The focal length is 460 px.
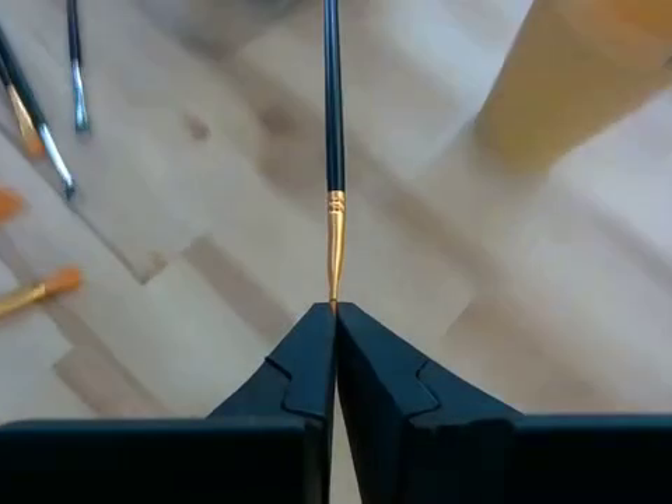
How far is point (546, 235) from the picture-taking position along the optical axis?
272 millimetres

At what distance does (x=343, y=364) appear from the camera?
0.302ft

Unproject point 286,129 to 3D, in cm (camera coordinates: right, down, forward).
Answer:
(-3.0, -7.3, 27.2)

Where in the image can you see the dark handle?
[331, 84]

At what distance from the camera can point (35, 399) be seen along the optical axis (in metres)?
0.20

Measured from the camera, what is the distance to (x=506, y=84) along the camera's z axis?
247mm

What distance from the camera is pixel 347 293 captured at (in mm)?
244

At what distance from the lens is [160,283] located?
0.758ft

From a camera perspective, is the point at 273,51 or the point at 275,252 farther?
the point at 273,51

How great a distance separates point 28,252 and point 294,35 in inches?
8.16

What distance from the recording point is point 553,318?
25.5 centimetres

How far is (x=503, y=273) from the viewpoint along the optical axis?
26.0 centimetres

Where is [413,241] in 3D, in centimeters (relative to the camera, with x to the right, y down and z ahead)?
(4.3, -0.6, 25.9)

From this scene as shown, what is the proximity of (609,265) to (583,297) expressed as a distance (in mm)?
28

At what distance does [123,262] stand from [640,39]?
0.25m

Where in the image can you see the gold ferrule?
(332, 245)

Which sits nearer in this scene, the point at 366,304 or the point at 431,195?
the point at 366,304

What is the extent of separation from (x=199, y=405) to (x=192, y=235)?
0.09 meters
